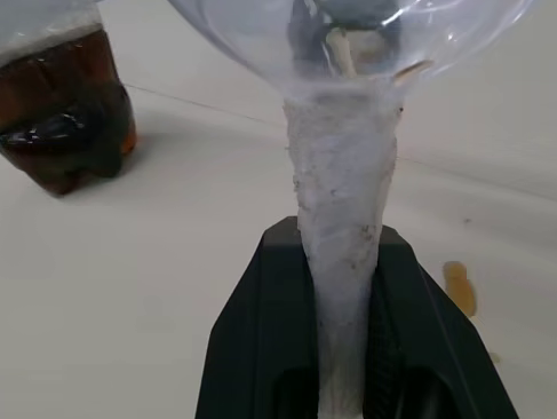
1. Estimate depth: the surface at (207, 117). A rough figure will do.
Around 28 cm
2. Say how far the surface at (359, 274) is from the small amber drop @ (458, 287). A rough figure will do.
Around 10 cm
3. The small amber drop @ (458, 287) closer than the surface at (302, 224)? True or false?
False
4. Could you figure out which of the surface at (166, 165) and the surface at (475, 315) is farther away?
The surface at (166, 165)
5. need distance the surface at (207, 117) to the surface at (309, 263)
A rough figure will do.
Around 23 cm
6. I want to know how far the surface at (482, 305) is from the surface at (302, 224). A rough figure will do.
Around 10 cm
